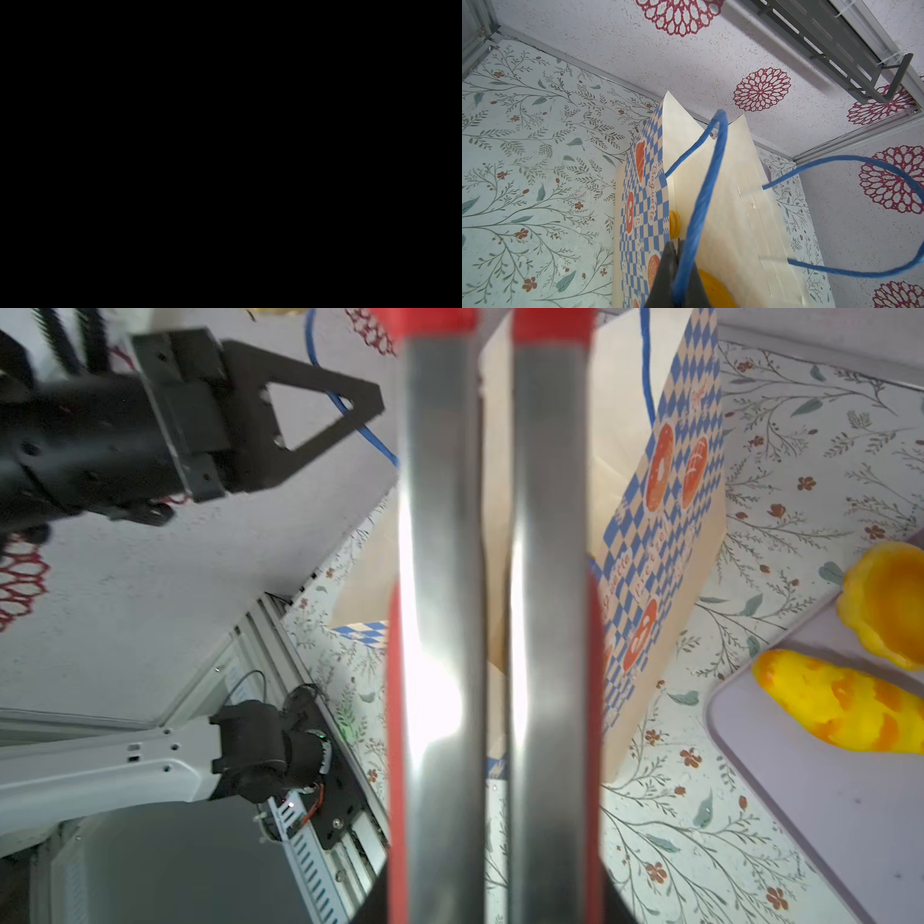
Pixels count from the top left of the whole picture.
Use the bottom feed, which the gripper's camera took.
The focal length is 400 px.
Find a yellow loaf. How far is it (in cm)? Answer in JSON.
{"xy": [855, 709], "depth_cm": 30.7}
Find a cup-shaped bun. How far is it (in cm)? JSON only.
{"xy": [900, 603], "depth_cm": 31.3}
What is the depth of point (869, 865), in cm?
30.0
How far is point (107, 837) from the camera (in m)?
0.634
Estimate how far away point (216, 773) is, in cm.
38.0
